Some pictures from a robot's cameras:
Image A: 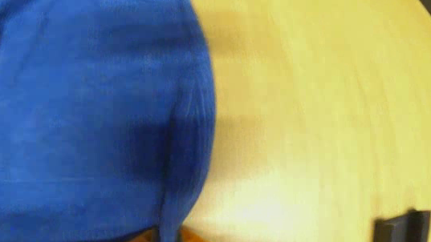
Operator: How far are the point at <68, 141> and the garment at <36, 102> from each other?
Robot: 42 mm
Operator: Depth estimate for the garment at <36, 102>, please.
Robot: 138 mm
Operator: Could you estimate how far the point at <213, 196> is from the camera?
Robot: 143 mm
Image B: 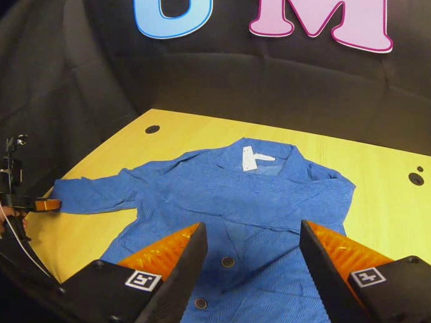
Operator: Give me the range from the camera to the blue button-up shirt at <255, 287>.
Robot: 252 mm
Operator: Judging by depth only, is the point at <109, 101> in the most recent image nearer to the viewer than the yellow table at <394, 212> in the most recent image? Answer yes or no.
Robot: no
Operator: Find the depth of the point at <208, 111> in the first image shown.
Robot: 152 mm
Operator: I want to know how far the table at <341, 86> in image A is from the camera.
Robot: 181 mm
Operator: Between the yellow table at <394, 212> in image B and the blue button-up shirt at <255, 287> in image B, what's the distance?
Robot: 343 mm
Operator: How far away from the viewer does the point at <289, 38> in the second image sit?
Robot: 380 mm
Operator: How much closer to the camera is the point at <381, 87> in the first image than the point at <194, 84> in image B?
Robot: 432 mm
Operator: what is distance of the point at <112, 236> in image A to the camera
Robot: 120 mm
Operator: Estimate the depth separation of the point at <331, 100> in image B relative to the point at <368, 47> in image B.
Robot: 169 mm
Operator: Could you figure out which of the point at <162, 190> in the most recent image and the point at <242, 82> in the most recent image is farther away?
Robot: the point at <242, 82> in the most recent image
